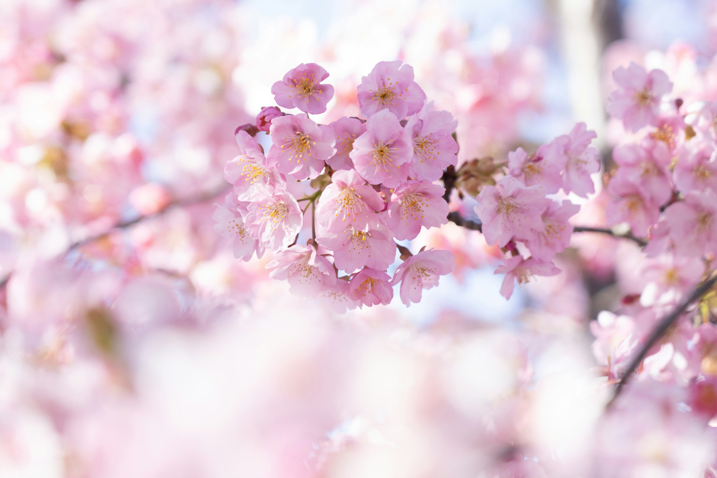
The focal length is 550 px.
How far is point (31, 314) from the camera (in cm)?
21.1
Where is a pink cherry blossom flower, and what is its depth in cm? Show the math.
Position in the image: (361, 248)
Edge pixels: (316, 240), (395, 248)
Size in the image = √((395 − 316)² + (248 − 240)²) = 79 px
True size ≈ 3.3 cm
Distance from the camera = focal length × true size / size in the image = 550 × 3.3 / 79 = 23.0 cm
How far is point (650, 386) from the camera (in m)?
0.317
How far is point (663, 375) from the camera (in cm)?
32.1
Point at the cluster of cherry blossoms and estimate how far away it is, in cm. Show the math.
Position in the image: (343, 188)
Edge pixels: (292, 291), (406, 65)
Size in the image = √((406 − 292)² + (291 − 65)²) = 253 px
True size ≈ 10.6 cm
Distance from the camera = focal length × true size / size in the image = 550 × 10.6 / 253 = 23.0 cm
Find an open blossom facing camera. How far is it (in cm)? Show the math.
Position in the image: (383, 150)
Edge pixels: (383, 110), (383, 185)
Size in the image = 185 − 110 = 75 px
True size ≈ 3.0 cm
Distance from the camera = focal length × true size / size in the image = 550 × 3.0 / 75 = 22.0 cm
